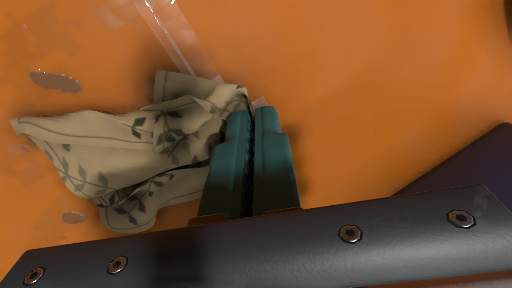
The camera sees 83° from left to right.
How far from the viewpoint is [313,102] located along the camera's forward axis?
166 millimetres

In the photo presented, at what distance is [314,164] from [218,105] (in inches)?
3.09

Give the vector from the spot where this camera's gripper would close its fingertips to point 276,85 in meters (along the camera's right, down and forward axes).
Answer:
(0.011, -0.022, 0.005)

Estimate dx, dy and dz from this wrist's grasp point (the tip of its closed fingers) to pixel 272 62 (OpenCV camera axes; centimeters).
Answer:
(0.9, -3.3, -0.1)

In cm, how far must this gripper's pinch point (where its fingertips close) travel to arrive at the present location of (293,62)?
3.9

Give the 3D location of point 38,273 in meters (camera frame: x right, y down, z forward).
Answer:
(-0.050, 0.030, 0.066)

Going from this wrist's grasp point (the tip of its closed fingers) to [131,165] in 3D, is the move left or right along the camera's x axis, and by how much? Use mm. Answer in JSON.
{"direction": "left", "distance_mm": 63}

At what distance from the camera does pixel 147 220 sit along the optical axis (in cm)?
16.0

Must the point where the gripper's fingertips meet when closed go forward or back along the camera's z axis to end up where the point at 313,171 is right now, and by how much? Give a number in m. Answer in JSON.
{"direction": "forward", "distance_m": 0.033}

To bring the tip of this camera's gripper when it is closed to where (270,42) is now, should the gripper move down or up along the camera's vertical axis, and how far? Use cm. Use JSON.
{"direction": "up", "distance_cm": 4.2}

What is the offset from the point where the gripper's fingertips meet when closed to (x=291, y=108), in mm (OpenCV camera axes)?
(20, -10, 12)

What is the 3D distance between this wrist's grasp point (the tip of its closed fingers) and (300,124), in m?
0.032

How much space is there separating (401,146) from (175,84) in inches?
5.91

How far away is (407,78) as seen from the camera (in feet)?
0.571

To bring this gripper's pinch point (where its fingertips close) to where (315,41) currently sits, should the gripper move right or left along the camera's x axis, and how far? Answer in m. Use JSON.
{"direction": "right", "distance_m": 0.032}

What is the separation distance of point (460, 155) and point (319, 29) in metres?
0.138

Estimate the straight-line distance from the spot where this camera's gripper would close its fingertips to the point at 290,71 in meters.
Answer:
0.035

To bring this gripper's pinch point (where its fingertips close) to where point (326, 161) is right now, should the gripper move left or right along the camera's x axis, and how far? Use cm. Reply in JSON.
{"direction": "right", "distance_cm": 4.5}

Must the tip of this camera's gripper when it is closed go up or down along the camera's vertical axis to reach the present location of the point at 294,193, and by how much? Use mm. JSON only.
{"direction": "down", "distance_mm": 25}

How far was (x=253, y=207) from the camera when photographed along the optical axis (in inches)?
3.48
